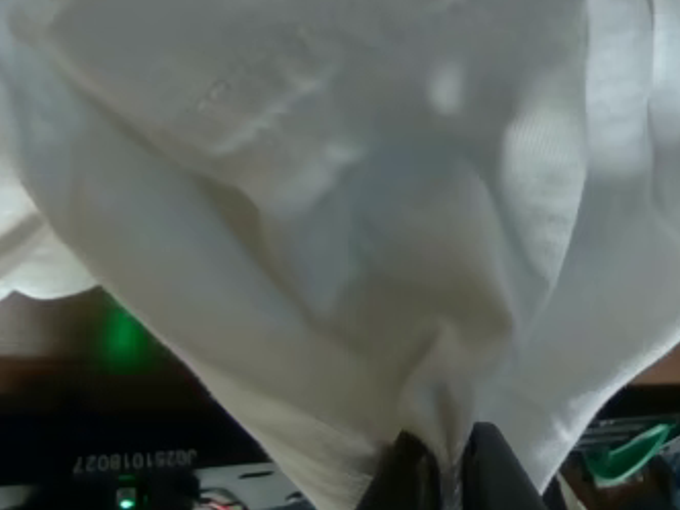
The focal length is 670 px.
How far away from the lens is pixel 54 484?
0.265m

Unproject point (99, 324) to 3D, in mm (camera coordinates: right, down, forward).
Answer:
(-76, 22, 232)

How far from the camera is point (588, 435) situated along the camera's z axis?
1.420ft

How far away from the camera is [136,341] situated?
0.806 ft

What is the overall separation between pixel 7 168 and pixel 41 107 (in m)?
0.014

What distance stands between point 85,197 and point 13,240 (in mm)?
23

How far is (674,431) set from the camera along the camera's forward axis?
18.22 inches

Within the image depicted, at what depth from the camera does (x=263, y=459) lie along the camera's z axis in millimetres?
300

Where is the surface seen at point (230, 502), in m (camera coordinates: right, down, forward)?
(-0.047, 0.111, 0.316)

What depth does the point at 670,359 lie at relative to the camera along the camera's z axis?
405mm

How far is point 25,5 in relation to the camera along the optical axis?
0.351 feet

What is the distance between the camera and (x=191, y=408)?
0.299 meters

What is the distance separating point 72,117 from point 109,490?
19.6 centimetres

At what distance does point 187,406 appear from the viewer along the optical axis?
29.8 cm

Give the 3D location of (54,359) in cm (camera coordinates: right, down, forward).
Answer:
(-9.5, 3.5, 24.5)
